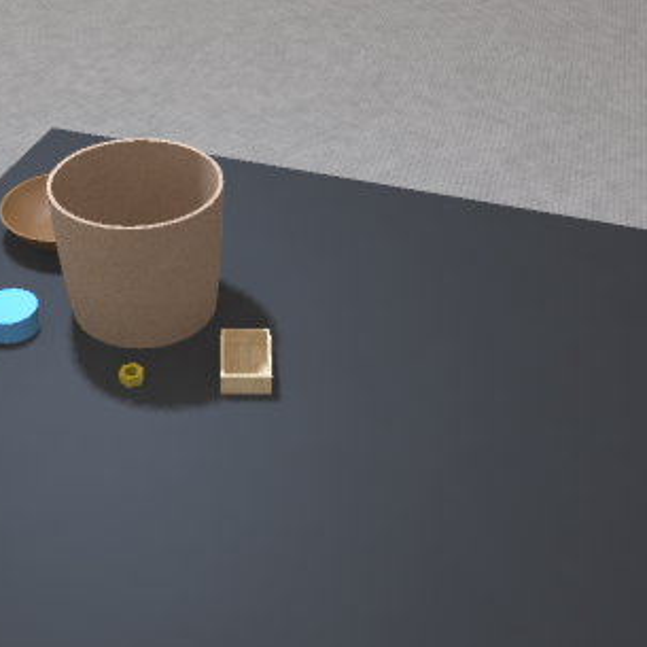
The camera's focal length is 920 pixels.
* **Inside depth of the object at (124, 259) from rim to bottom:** 0.132 meters
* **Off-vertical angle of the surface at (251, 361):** 90 degrees
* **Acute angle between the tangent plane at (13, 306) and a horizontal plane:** 0 degrees
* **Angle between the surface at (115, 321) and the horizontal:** 85 degrees
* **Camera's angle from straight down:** 51 degrees
